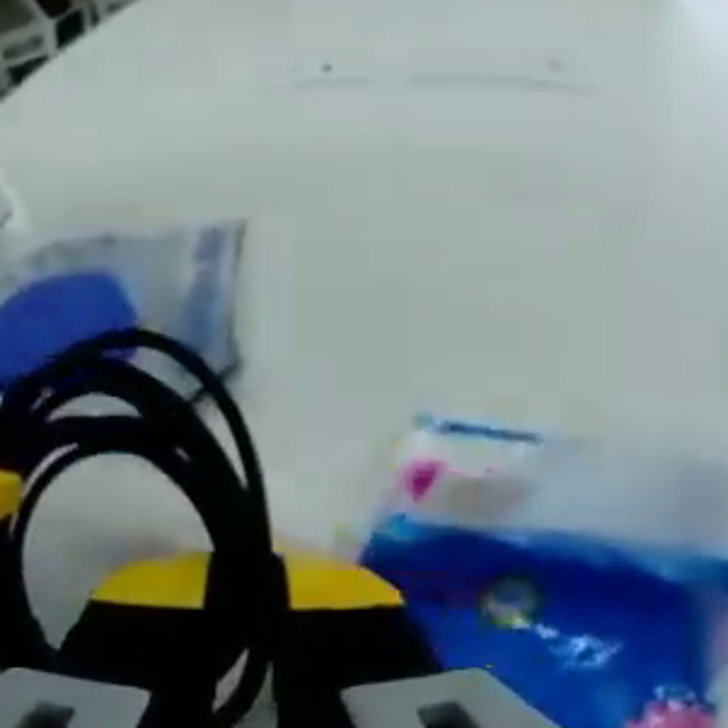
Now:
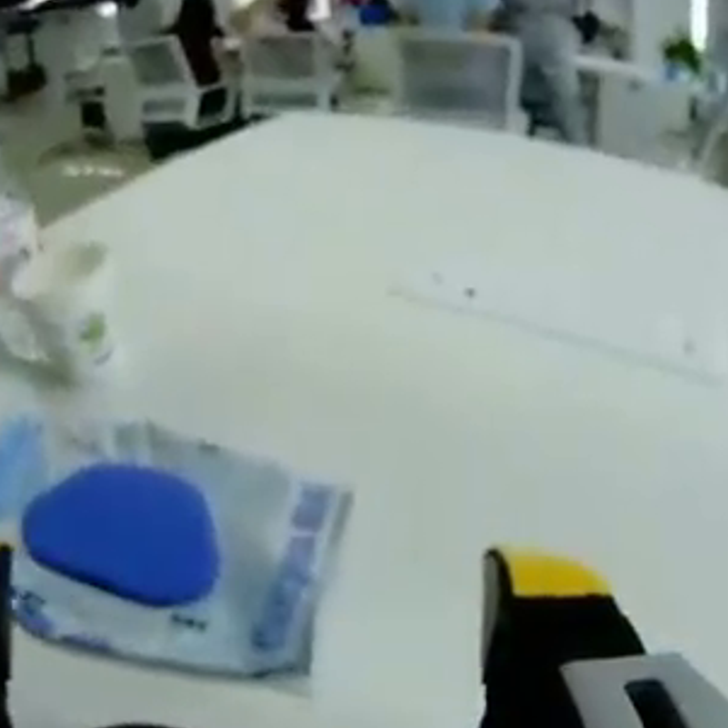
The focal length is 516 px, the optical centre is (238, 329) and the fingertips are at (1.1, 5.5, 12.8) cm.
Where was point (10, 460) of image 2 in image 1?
out of view
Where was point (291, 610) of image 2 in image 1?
[208, 318]
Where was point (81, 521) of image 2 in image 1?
[11, 336]
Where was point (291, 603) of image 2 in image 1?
[206, 313]
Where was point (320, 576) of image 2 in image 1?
[230, 286]
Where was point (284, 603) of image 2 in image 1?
[200, 315]
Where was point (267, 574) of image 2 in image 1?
[179, 303]
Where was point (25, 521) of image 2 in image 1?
out of view
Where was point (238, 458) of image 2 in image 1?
[137, 238]
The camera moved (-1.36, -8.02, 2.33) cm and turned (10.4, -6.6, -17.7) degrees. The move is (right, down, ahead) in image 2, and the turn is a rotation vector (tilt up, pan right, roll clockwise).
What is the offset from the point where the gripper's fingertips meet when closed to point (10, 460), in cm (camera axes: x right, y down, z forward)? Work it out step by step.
Match in image 1: out of view, so can't triangulate
Depth by eye ≈ 28.2 cm
Right of the camera ≈ -13.7 cm
Down from the camera ≈ 7.9 cm
Offset = (right, down, depth) − fingertips = (-13.7, 7.9, 28.2) − (1.1, 5.5, 12.8) = (-14.8, 2.4, 15.4) cm
Between the fingers? no
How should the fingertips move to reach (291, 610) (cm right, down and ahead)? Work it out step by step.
Match in image 1: (208, 318)
Lens distortion: too large to triangulate
Depth by eye ≈ 18.8 cm
Right of the camera ≈ 2.2 cm
Down from the camera ≈ 11.5 cm
Offset = (right, down, depth) − fingertips = (2.2, 11.5, 18.8) − (1.1, 5.5, 12.8) = (1.1, 6.0, 6.0) cm
Between the fingers? no
